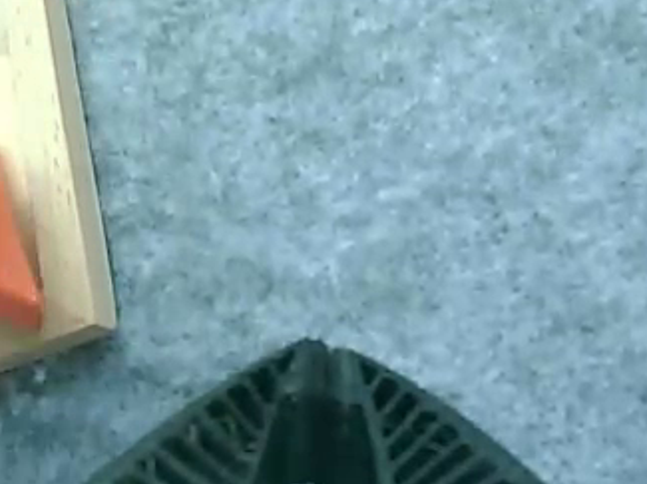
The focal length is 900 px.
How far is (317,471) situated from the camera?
4.66 inches

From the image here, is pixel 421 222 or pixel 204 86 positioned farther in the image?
pixel 204 86

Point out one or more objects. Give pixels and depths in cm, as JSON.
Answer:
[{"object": "tray", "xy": [54, 116], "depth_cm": 17.4}]

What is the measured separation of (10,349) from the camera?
0.17 meters

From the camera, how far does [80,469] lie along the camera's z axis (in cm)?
16.6

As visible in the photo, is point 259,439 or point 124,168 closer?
point 259,439

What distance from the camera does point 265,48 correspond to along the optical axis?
0.570 feet

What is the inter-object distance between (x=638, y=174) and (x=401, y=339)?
0.05 metres

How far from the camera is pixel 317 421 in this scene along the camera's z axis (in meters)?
0.12

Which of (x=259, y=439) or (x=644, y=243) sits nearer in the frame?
(x=259, y=439)

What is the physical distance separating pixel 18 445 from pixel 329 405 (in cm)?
8.0

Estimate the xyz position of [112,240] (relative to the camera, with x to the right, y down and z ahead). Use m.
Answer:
(-0.040, 0.000, 0.175)

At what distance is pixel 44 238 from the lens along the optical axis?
0.556 ft

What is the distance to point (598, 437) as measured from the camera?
0.457 ft

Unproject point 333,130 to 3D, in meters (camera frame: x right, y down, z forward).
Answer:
(0.002, -0.021, 0.165)

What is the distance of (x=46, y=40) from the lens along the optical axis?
17.9 centimetres

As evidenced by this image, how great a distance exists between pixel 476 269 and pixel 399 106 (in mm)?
34

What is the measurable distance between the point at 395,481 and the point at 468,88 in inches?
3.21
